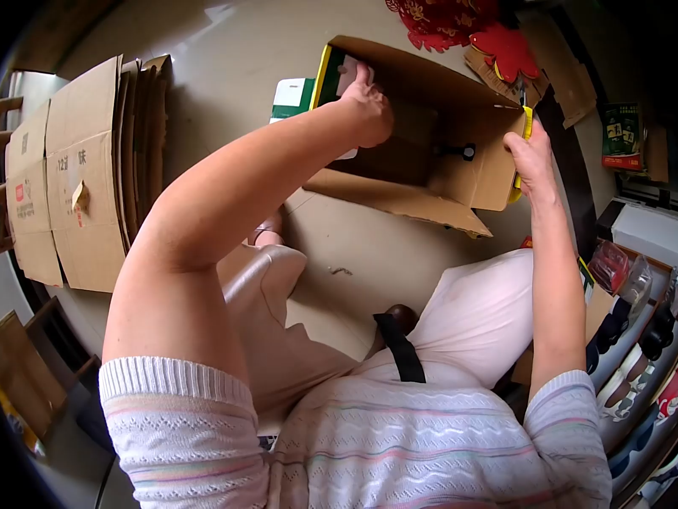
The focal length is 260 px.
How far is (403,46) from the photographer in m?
0.450

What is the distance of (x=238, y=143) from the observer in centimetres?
16.9

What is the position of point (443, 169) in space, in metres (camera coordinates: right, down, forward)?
(0.204, -0.169, 0.469)

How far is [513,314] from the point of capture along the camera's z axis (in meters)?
0.343

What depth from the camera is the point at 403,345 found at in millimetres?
336

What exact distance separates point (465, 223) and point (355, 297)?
372 mm

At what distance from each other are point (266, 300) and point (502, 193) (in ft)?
1.075

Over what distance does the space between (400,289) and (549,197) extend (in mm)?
433

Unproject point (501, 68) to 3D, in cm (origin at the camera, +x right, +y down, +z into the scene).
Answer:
(39.0, -46.4, 43.0)

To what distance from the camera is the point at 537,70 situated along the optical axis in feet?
1.381

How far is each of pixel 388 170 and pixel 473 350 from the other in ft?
1.524

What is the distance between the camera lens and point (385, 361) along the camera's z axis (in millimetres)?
335

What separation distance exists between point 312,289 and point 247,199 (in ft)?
1.505

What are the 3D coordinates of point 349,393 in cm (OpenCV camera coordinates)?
(0.7, 13.0, 22.1)

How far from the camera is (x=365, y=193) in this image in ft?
0.983

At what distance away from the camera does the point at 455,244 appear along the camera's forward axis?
1.913 ft

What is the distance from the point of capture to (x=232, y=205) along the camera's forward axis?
0.156 metres
